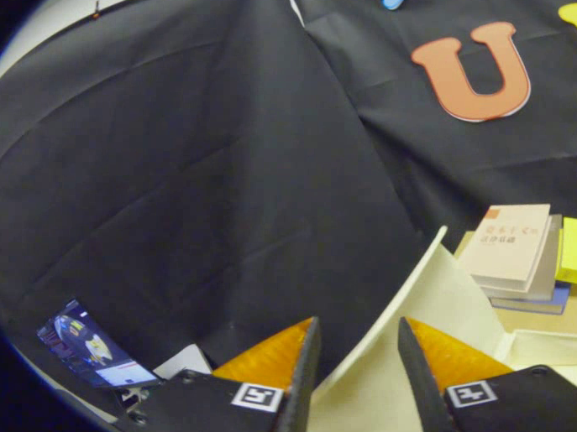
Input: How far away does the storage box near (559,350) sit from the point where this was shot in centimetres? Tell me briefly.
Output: Estimated at 17 cm.
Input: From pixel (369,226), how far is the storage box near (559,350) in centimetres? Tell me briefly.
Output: Roughly 75 cm.
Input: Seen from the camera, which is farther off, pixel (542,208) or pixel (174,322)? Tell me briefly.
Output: Pixel (174,322) is the more distant one.
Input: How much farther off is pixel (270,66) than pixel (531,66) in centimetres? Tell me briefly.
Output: The gap is 38 cm.
